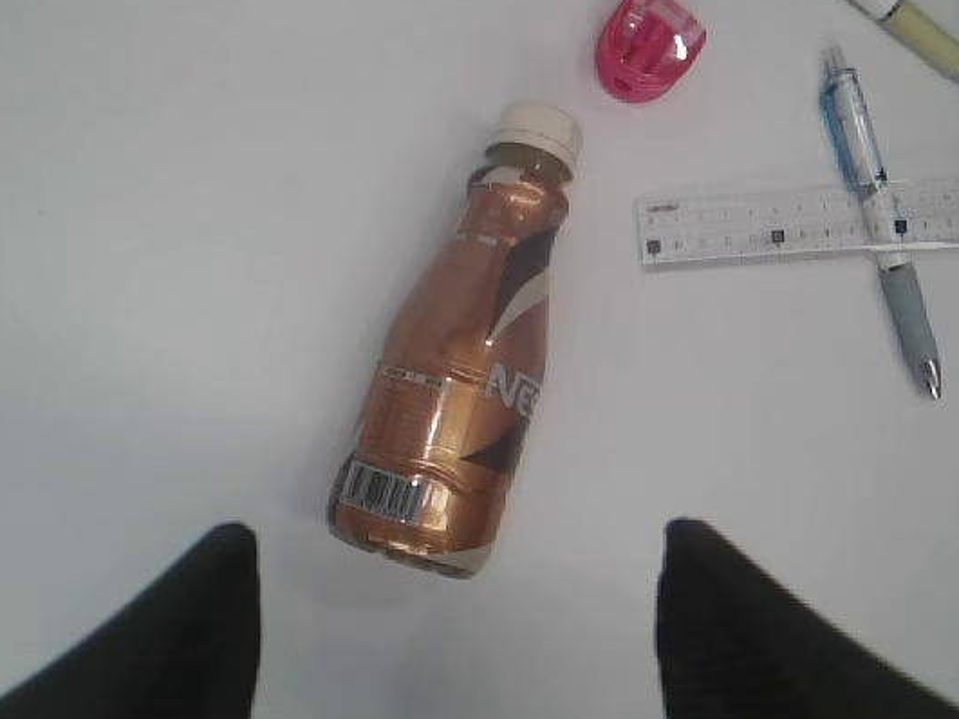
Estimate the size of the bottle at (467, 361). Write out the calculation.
True size ≈ 16.2 cm
Edge pixels: (397, 558), (557, 109)
Apparent size = √((557 − 397)² + (558 − 109)²) = 477 px
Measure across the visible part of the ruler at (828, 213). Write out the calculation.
True size ≈ 2.7 cm
Edge pixels: (827, 188), (831, 255)
Apparent size = √((831 − 827)² + (255 − 188)²) = 67 px
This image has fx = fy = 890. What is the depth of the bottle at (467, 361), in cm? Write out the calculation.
Distance from the camera = focal length × true size ÷ apparent size = 890 × 16.2 ÷ 477 = 30.2 cm
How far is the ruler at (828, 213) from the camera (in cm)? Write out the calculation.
Distance from the camera = focal length × true size ÷ apparent size = 890 × 2.7 ÷ 67 = 35.9 cm
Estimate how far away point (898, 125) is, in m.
0.372
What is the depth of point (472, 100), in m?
0.351
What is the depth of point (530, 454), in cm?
34.1
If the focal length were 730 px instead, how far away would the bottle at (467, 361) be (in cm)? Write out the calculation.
Distance from the camera = focal length × true size ÷ apparent size = 730 × 16.2 ÷ 477 = 24.8 cm
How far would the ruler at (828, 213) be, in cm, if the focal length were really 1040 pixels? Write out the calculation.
Distance from the camera = focal length × true size ÷ apparent size = 1040 × 2.7 ÷ 67 = 41.9 cm
